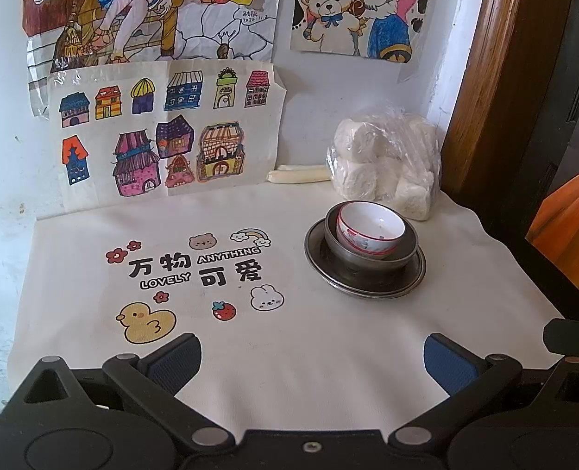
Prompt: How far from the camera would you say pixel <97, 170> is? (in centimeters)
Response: 49.1

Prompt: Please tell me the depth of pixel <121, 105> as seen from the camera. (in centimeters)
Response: 44.8

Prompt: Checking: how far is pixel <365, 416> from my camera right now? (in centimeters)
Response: 30.3

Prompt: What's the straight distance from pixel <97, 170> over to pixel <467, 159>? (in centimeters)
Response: 68.5

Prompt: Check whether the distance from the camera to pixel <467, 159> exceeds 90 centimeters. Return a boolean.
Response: False

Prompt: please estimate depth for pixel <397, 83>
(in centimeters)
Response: 61.5

